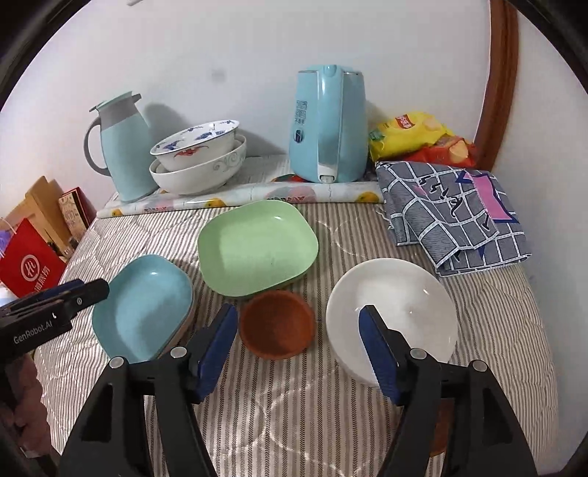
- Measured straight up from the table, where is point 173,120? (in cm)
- 12.1 centimetres
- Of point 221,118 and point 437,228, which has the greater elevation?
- point 221,118
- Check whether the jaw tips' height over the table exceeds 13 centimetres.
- no
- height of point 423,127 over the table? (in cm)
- 11.1 centimetres
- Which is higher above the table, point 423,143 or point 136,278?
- point 423,143
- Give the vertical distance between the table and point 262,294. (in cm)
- 2.8 centimetres
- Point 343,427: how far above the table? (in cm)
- 0.0 centimetres
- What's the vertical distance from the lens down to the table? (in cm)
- 22.5 centimetres
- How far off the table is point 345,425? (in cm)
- 0.0 centimetres
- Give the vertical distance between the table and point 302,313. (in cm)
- 2.3 centimetres
